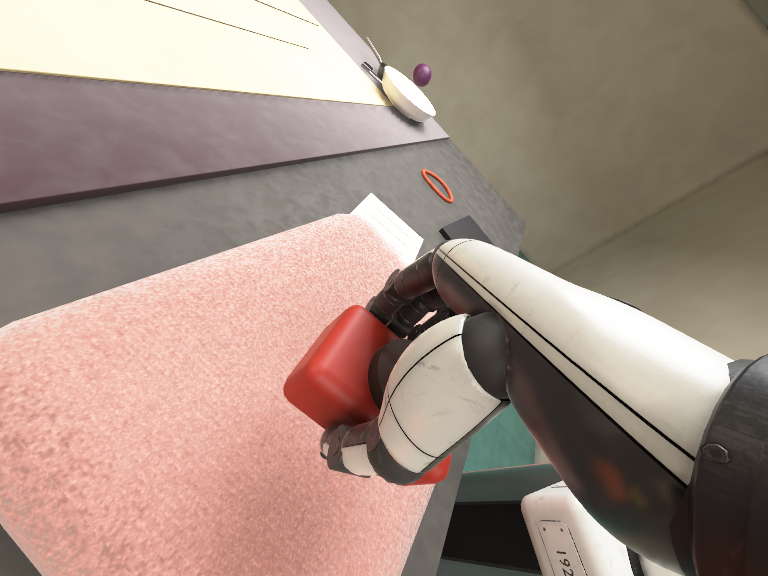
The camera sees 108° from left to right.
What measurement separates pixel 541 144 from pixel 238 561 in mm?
4109

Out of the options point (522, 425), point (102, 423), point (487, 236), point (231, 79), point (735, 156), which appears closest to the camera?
point (102, 423)

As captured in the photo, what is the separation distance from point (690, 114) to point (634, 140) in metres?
0.41

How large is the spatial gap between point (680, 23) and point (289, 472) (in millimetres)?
4275

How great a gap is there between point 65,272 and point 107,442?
265mm

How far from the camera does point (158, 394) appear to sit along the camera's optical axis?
23.2 centimetres

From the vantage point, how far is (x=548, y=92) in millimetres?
3066

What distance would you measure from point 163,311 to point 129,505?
14.9 cm

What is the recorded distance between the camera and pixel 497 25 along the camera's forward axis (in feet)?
9.88

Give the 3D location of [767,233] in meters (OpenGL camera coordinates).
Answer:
(2.558, 0.363, -1.880)

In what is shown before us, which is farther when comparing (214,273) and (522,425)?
(522,425)

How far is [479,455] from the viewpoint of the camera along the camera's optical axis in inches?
61.48

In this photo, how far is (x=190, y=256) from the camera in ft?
1.44

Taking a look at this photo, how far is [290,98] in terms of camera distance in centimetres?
83.7

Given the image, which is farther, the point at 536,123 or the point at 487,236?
the point at 536,123

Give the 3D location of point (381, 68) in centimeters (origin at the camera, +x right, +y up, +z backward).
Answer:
(-1.3, 113.2, -145.4)

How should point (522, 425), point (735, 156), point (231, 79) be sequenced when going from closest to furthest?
point (231, 79), point (522, 425), point (735, 156)

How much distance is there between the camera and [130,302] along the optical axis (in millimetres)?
258

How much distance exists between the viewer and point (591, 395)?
0.07 meters

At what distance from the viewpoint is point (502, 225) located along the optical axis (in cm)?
148.9

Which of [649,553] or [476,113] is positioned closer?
[649,553]

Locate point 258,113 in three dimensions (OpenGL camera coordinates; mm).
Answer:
(-314, 437, -705)

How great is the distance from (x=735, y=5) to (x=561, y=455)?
430.6 centimetres
